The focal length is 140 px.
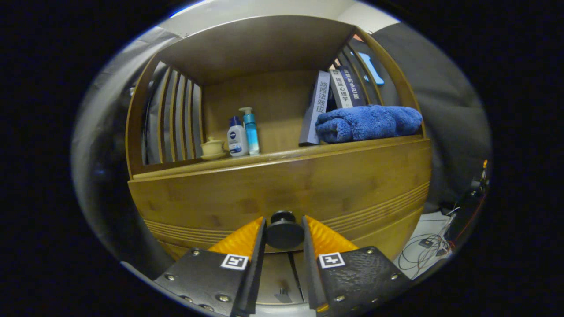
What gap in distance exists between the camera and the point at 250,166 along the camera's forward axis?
0.144m

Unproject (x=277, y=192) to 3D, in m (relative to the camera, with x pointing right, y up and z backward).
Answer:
(-0.008, -0.033, -0.147)

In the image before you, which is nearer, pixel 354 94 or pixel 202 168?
pixel 202 168

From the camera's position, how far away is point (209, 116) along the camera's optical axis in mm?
473

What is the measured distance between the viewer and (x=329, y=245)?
84 millimetres

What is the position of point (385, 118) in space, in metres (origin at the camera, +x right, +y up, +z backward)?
(0.134, 0.070, -0.151)

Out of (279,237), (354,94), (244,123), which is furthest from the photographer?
(244,123)

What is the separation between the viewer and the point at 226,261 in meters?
0.057

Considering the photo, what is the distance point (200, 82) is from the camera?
0.399 meters

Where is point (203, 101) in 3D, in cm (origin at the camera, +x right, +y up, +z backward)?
(-33.0, 29.2, -45.8)

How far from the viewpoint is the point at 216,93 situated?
0.463m

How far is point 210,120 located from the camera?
0.475 meters

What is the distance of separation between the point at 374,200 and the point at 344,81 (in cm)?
36.1

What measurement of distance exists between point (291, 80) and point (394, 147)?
0.494m

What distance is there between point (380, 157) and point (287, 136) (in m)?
0.378

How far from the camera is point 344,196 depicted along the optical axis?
0.151m

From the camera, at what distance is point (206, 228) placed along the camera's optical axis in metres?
0.149

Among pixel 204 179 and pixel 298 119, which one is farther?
pixel 298 119

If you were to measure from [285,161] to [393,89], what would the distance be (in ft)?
3.080

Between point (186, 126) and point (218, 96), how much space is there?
20.4 cm

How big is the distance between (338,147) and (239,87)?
0.509 meters

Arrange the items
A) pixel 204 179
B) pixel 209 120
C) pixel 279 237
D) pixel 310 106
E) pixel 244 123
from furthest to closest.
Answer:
1. pixel 209 120
2. pixel 244 123
3. pixel 310 106
4. pixel 204 179
5. pixel 279 237

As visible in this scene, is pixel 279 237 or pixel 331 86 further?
pixel 331 86
